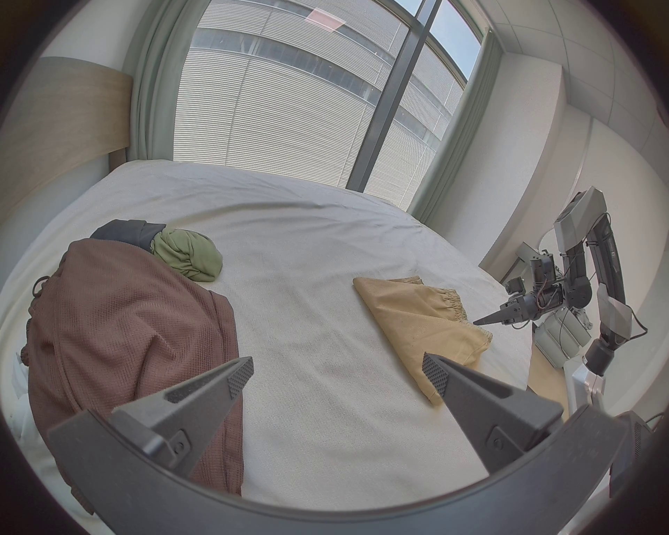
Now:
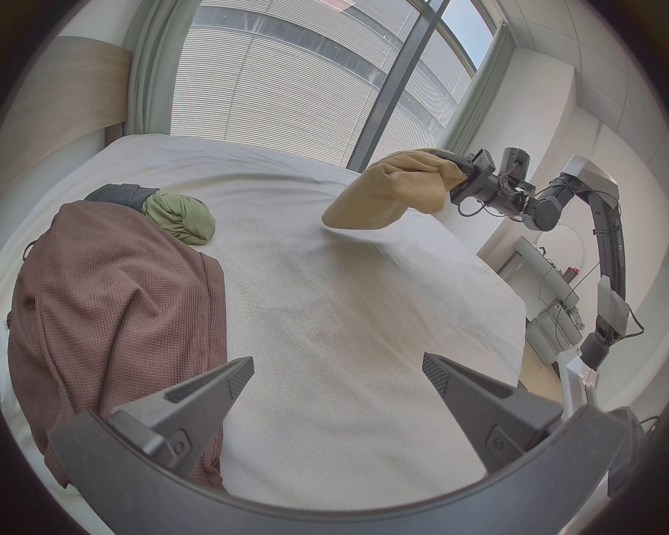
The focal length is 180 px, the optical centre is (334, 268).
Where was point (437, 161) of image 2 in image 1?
moved
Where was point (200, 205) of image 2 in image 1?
[207, 242]
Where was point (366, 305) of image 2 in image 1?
[371, 334]
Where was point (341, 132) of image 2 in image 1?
[340, 153]
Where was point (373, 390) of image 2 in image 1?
[380, 418]
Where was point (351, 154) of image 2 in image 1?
[350, 172]
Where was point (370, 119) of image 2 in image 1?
[367, 138]
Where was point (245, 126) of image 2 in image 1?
[245, 151]
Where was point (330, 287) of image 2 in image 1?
[336, 319]
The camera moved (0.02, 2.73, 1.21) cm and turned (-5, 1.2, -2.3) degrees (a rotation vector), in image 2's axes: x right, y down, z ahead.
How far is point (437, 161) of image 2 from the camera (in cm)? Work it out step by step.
Same point in image 1: it moved, so can't triangulate
Depth ≈ 22.5 cm
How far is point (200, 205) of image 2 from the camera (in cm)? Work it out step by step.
Same point in image 1: (207, 242)
Lens distortion: too large to triangulate
Depth ≈ 24.2 cm
